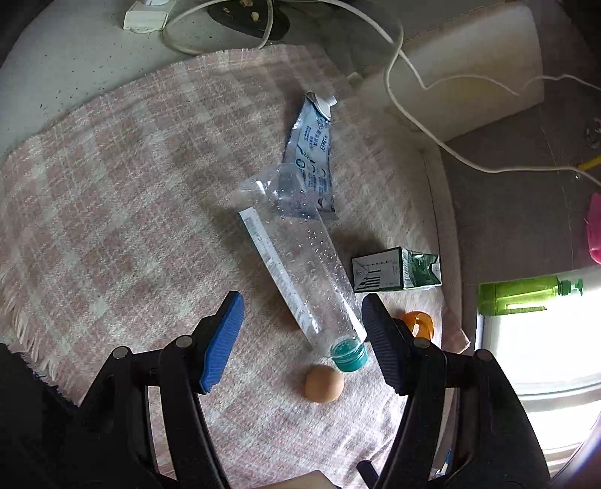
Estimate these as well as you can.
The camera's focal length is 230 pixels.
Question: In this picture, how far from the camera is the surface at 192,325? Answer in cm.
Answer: 14.1 cm

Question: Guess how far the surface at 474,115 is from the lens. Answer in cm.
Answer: 30.6 cm

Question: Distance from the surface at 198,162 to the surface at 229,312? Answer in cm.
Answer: 12.1 cm

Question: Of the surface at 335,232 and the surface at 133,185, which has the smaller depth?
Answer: the surface at 133,185

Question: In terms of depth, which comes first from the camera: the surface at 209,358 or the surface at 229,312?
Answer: the surface at 209,358

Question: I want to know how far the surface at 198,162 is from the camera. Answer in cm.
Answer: 15.9 cm

